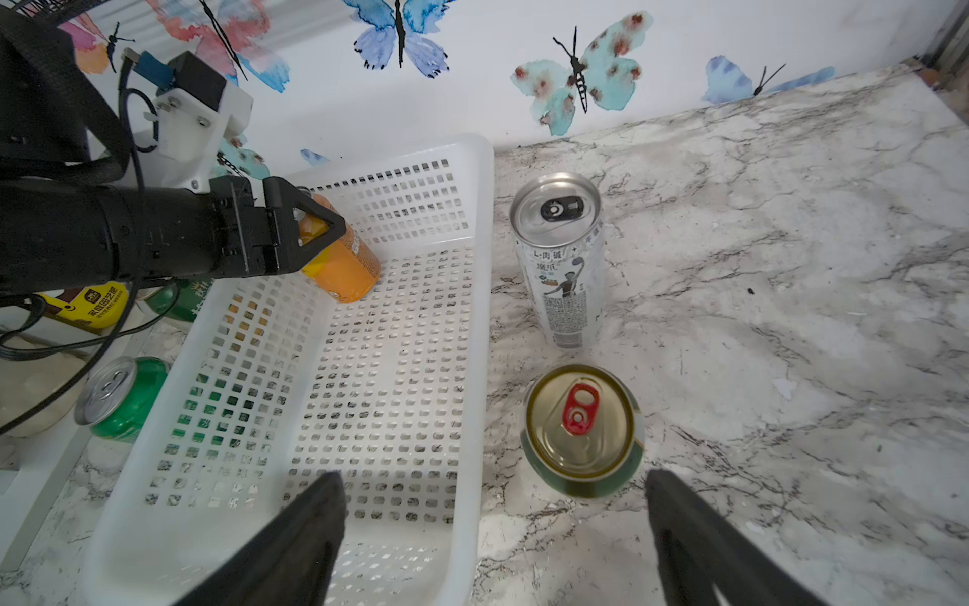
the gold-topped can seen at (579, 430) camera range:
7in
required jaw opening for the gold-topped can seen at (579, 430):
2in
